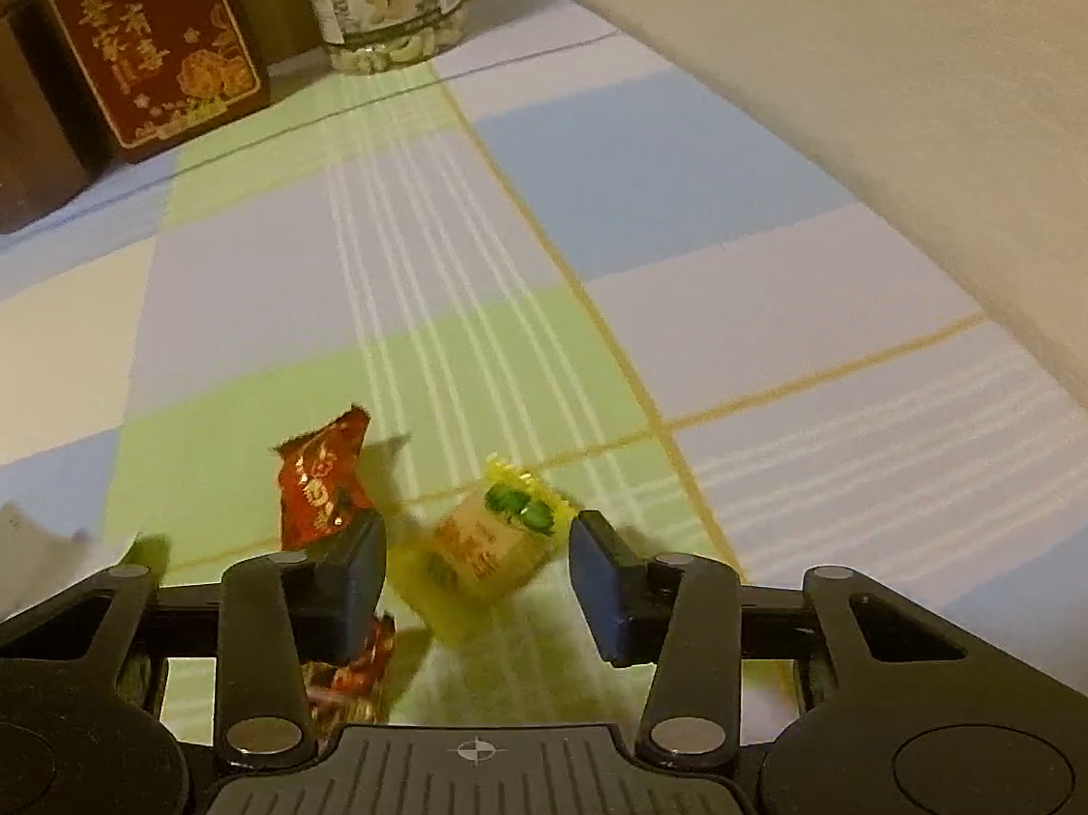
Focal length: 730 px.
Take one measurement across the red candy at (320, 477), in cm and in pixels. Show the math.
Real size ≈ 2.3 cm
Edge pixels: (277, 481), (360, 475)
Apparent size = sqrt((360 - 277)^2 + (481 - 475)^2) = 83 px
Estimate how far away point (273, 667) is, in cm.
6.8
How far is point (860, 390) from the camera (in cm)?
18.5
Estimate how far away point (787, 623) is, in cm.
8.1
